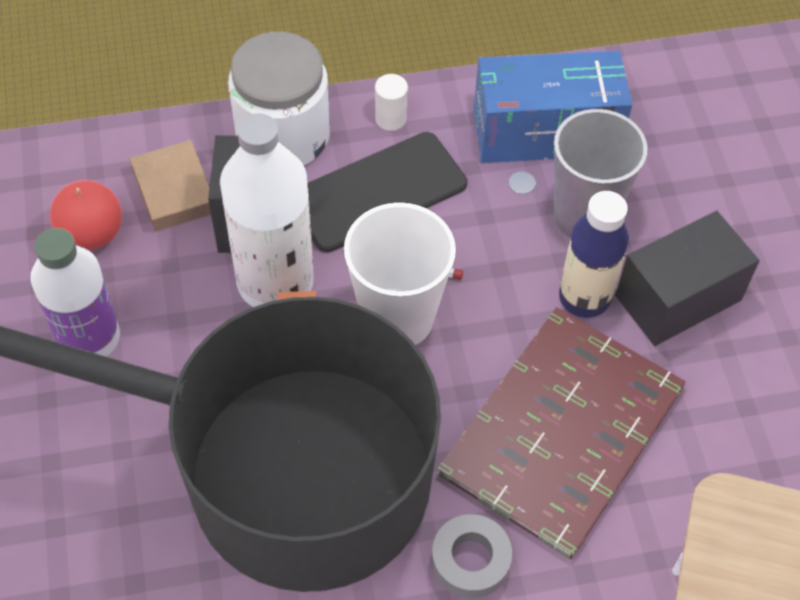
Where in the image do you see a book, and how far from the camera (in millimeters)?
(562, 431), 1088 millimeters

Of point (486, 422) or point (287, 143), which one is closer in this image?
point (486, 422)

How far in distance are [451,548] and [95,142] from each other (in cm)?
52.1

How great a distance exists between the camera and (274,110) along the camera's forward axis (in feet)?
3.82

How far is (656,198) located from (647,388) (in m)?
0.21

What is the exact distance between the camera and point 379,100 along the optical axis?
1231mm

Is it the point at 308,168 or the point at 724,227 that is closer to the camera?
the point at 724,227

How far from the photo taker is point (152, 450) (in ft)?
3.56

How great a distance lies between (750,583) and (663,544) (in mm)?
180

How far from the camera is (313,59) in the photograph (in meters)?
1.18

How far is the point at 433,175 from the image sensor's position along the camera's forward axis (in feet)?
4.02

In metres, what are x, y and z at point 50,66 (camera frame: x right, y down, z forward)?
(-0.627, -0.419, 2.387)

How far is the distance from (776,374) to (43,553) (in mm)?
621

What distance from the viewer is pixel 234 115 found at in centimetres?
120.4

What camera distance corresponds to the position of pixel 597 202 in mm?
1058

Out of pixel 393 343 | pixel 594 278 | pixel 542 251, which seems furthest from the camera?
pixel 542 251

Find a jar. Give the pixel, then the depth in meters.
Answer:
[283,90], 1.156 meters

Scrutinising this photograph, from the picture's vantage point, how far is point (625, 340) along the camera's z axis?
114.8 cm

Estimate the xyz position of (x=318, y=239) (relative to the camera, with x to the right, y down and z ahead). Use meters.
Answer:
(-0.073, -0.054, 1.187)
